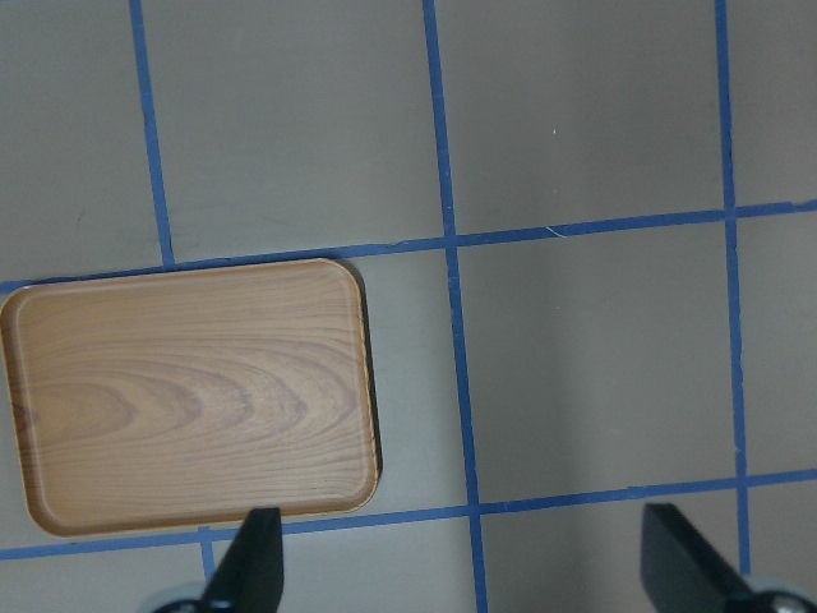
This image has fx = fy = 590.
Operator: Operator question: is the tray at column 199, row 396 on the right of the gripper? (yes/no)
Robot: no
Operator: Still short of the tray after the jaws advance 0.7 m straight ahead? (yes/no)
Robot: no
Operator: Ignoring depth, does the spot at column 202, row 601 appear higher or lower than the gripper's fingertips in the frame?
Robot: lower
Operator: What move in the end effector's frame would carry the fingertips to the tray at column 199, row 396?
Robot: 0.202 m to the left, 0.060 m down, 0.354 m forward
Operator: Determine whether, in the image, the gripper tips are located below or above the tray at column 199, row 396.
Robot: below
